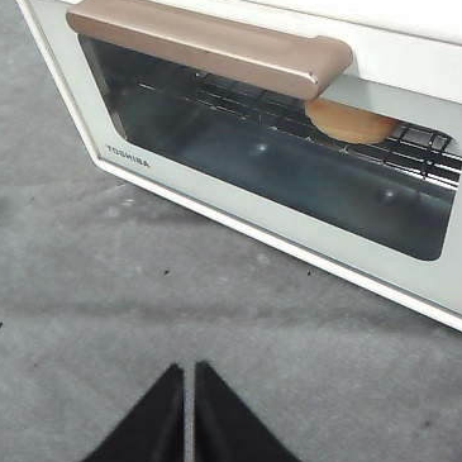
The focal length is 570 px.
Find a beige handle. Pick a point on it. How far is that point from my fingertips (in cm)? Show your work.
Where the fingertips would meet: at (190, 382), depth ≈ 12.3 cm
Beige handle: at (290, 63), depth ≈ 21.3 cm
Forward = object depth - fingertip depth = 21.3 - 12.3 = 9.0 cm
Right of the fingertips ≈ 3.8 cm
Down from the fingertips ≈ -9.7 cm
Distance = √(forward² + right² + down²) = √(9.0² + 3.8² + (-9.7)²) = 13.8 cm
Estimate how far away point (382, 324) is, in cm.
34.7
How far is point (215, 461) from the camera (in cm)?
8.9
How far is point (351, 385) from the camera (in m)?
0.328
